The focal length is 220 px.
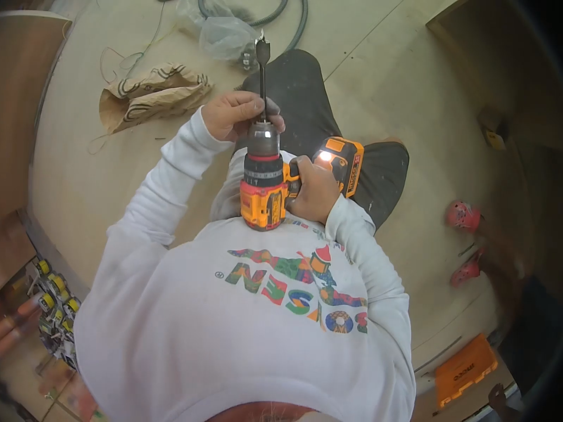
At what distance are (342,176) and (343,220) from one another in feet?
0.322

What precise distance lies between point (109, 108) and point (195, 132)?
0.463m

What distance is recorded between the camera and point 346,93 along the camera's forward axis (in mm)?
582

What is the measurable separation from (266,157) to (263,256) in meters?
0.123

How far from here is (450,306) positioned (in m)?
0.901

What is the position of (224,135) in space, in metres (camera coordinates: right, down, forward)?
(-0.069, -0.095, 0.250)

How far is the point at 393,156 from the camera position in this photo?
49.8 cm

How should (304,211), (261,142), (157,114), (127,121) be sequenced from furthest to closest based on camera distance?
(157,114), (127,121), (304,211), (261,142)

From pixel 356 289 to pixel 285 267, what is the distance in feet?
0.430

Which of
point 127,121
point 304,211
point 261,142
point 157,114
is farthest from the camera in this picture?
point 157,114

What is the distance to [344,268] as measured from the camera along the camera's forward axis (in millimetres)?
323

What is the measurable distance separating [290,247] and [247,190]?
0.096 m

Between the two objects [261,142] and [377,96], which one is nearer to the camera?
[261,142]

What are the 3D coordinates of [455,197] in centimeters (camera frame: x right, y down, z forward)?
(67.7, -5.3, 63.4)

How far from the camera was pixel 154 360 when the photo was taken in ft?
0.379

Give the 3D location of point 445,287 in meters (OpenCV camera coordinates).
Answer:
(0.852, 0.377, 0.818)

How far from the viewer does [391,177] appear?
19.40 inches

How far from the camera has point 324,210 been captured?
336 millimetres

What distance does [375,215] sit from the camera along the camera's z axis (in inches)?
18.60

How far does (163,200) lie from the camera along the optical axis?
0.912 feet

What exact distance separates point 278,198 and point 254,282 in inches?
4.80

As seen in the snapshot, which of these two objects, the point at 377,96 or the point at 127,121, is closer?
the point at 127,121
